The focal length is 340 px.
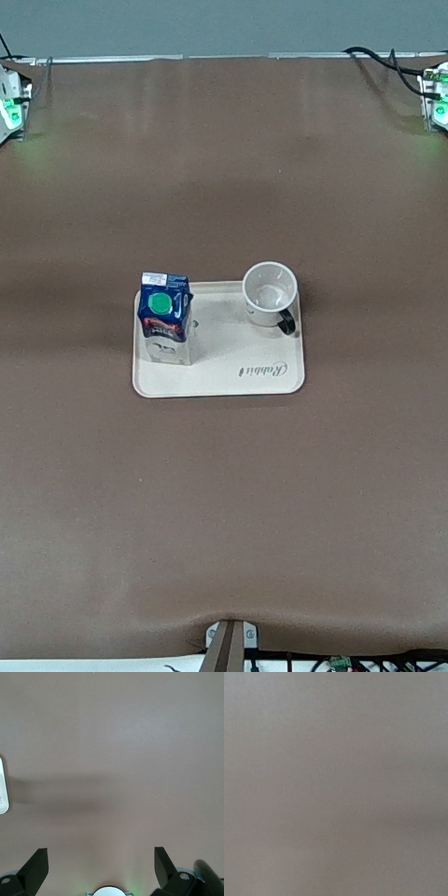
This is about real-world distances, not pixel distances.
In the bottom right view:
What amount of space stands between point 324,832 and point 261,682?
29.3cm

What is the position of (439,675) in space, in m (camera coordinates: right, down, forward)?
(0.171, -0.179, 0.571)

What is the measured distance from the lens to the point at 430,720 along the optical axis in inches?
23.03

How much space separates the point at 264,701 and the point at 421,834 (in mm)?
370

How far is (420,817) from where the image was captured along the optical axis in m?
0.619

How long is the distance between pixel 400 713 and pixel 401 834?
0.219 m

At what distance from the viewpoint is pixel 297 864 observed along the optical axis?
0.644 meters

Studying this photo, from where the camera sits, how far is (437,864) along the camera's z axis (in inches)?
25.05

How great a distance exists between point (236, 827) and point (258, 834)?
1.78 inches

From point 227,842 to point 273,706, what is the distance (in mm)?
274

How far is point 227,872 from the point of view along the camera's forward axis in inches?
25.66

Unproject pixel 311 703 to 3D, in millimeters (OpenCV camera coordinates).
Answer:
(-42, -139, 585)

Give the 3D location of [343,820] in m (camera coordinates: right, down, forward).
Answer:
(0.013, 0.067, 0.624)

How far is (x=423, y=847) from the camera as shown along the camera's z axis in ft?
2.069

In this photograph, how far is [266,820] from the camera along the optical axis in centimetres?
62.8

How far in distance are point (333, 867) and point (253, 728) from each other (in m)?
0.300

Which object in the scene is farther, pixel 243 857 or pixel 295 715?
pixel 243 857

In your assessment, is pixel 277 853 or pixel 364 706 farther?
pixel 277 853

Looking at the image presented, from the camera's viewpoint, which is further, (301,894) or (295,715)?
(301,894)

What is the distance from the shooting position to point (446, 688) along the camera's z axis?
1.885ft

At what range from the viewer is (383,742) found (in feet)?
1.951
